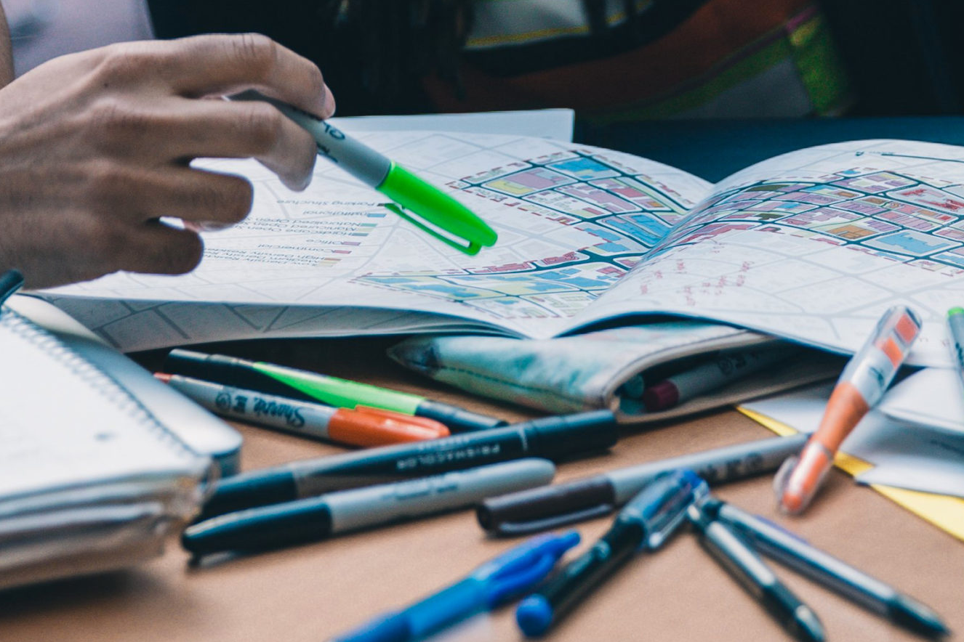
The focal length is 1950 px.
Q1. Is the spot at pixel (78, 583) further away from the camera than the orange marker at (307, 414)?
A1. No

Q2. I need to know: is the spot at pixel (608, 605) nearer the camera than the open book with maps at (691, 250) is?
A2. Yes

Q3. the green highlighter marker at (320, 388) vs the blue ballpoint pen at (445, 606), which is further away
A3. The green highlighter marker

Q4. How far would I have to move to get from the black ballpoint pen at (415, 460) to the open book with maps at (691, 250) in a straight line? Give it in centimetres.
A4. Approximately 17.5 cm

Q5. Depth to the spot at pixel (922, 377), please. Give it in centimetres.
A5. Approximately 67.5 cm

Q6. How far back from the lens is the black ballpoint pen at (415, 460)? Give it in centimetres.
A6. Approximately 63.4 cm

